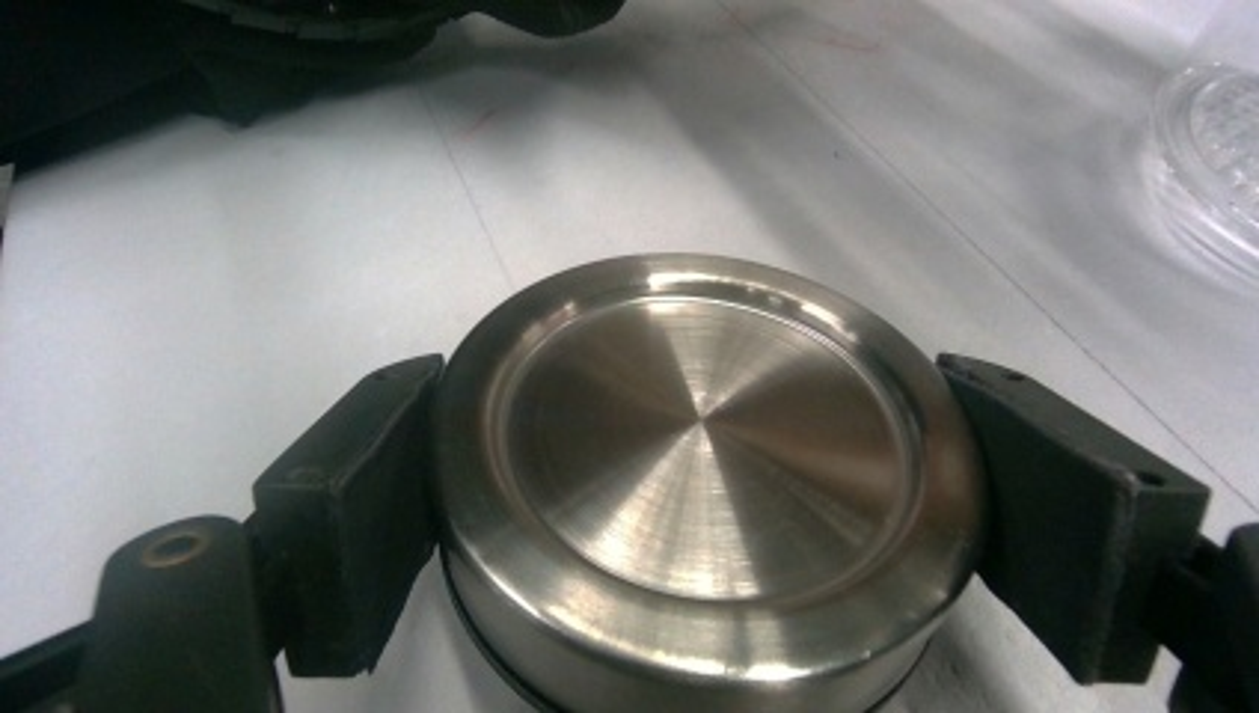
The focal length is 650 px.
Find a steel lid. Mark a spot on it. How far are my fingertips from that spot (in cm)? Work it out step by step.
Where the fingertips would meet: at (679, 393), depth ≈ 11.2 cm
Steel lid: at (714, 494), depth ≈ 7.4 cm
Ahead = object depth − fingertip depth = 7.4 − 11.2 = -3.8 cm
Right of the fingertips ≈ 0.1 cm
Down from the fingertips ≈ 0.9 cm
Straight-line distance = √(ahead² + right² + down²) = √((-3.8)² + 0.1² + 0.9²) = 3.9 cm
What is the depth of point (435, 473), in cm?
7.5
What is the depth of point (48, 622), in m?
0.104
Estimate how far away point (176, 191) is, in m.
0.159
